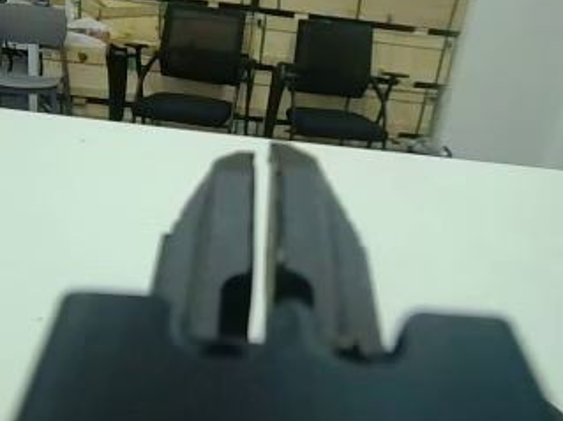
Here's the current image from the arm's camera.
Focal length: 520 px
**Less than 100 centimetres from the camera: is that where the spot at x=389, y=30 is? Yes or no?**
no

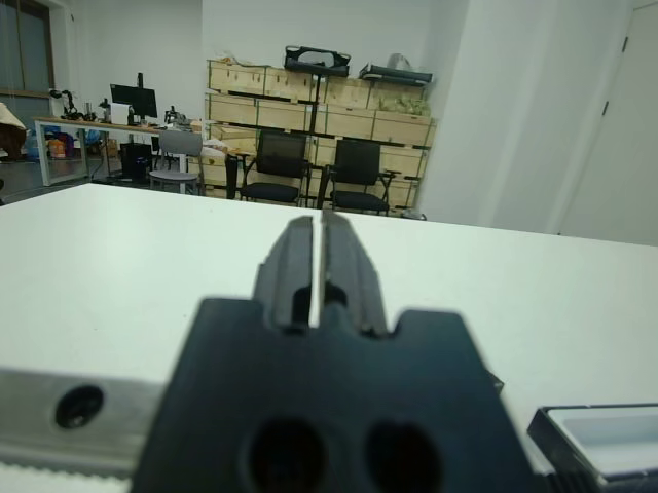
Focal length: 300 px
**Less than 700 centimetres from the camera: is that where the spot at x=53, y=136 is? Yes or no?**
yes

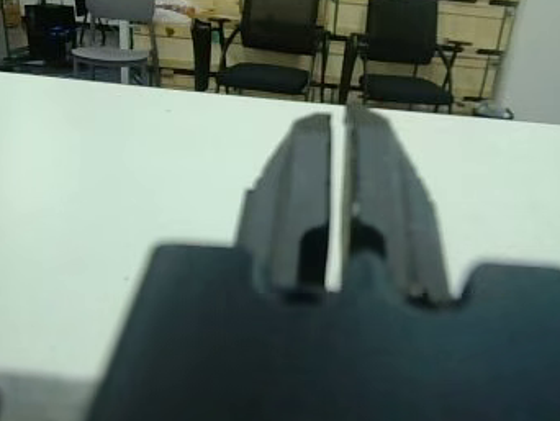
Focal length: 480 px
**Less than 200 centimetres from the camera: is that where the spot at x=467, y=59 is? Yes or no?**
no

